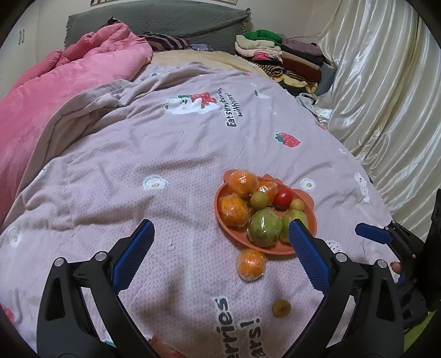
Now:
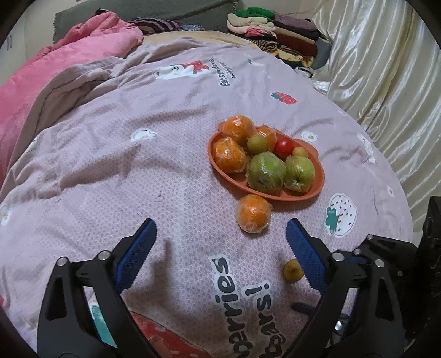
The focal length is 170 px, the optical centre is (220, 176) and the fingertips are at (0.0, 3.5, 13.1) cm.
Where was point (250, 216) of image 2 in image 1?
[248, 269]
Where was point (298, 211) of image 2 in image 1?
[290, 259]
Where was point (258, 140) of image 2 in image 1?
[260, 198]
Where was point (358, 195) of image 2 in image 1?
[347, 239]
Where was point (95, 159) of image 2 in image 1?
[111, 206]
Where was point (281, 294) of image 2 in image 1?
[269, 326]
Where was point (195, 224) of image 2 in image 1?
[202, 272]
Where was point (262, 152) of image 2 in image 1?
[263, 209]
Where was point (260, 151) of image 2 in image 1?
[261, 207]
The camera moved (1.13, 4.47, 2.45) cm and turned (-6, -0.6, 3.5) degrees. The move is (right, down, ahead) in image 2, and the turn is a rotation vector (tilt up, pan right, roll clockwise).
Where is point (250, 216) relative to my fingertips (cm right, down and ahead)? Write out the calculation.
Same point in image 1: (248, 269)
Lens distortion: too large to triangulate
Depth by eye ≈ 14.5 cm
Right of the camera ≈ 2.7 cm
Down from the camera ≈ 3.6 cm
Offset = (right, down, depth) − fingertips = (2.7, 3.6, 14.5) − (0.0, 3.5, 13.1) = (2.7, 0.1, 1.4) cm
Between the fingers? maybe
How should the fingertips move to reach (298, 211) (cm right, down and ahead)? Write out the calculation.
Same point in image 1: (290, 259)
Lens distortion: too large to triangulate
Depth by eye ≈ 18.0 cm
Right of the camera ≈ 9.2 cm
Down from the camera ≈ 4.1 cm
Offset = (right, down, depth) − fingertips = (9.2, 4.1, 18.0) − (0.0, 3.5, 13.1) = (9.2, 0.6, 4.9) cm
Between the fingers? no
